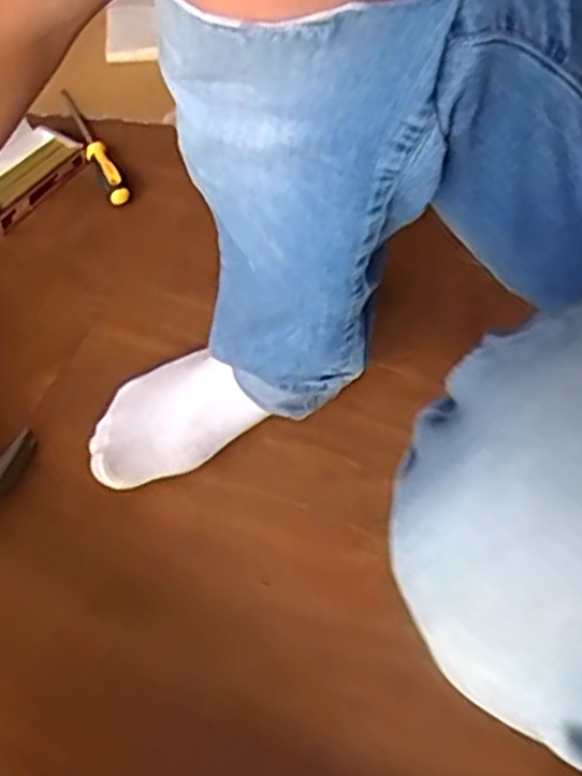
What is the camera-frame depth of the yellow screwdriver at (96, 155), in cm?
89.3
